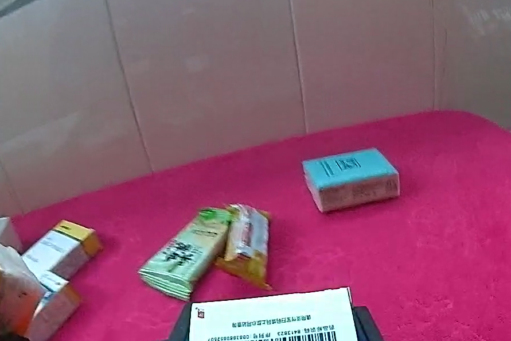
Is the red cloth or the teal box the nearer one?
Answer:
The red cloth is nearer.
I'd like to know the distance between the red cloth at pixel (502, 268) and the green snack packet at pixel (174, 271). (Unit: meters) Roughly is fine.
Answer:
Roughly 0.24 m.
